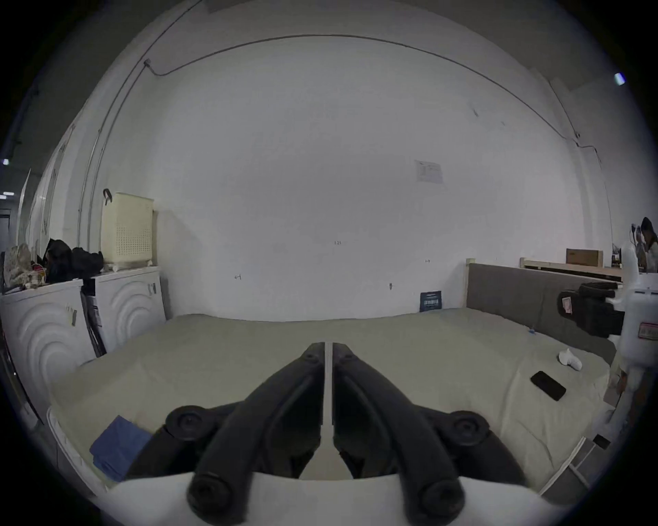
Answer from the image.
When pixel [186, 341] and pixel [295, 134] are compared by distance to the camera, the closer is pixel [186, 341].
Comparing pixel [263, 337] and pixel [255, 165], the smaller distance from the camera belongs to pixel [263, 337].
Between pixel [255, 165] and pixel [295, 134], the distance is 34.3 cm.
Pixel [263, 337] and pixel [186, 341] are 38.8 cm apart.
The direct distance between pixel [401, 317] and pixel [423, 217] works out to 67.5 cm.
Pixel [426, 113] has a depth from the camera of 113.9 cm.
